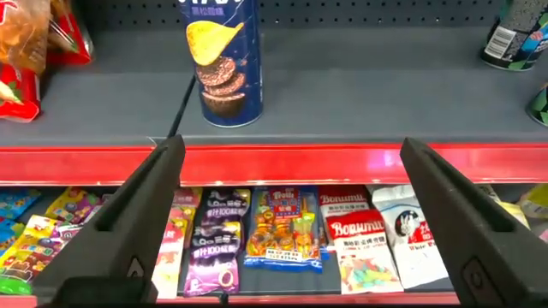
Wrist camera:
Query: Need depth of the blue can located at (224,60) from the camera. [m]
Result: 0.229 meters
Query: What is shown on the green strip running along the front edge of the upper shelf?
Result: The strip is red, not green.
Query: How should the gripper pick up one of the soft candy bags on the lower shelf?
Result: Pinch it gently without crushing the contents.
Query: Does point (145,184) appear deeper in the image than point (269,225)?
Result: nope
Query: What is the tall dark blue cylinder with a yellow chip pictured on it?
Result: A canister of chips
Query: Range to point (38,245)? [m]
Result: 0.616 meters
